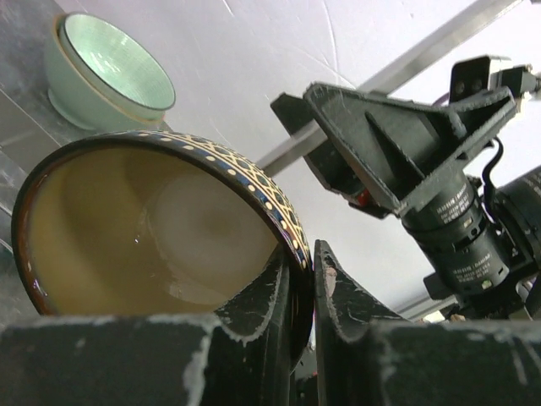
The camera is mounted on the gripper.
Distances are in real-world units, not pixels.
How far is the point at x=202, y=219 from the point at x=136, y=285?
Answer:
~4.2 cm
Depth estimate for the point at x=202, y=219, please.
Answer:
~15.8 cm
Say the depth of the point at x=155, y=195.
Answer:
~15.6 cm
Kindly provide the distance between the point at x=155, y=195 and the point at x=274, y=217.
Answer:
~6.7 cm
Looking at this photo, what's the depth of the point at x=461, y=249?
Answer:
~25.2 cm
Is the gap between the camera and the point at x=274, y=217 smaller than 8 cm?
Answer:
no
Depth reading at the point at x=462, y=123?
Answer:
~20.3 cm
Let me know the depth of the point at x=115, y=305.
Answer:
~16.2 cm
